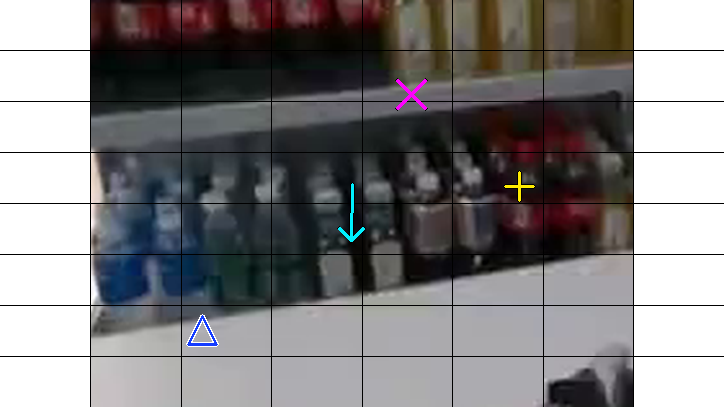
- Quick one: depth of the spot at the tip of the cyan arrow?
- 1.33 meters.
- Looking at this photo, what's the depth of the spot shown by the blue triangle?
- 0.48 meters.
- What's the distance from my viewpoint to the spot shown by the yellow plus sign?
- 1.28 meters.
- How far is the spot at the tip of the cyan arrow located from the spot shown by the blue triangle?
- 0.86 meters.
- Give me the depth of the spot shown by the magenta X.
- 1.21 meters.
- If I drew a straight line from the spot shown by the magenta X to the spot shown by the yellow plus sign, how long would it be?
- 0.22 meters.
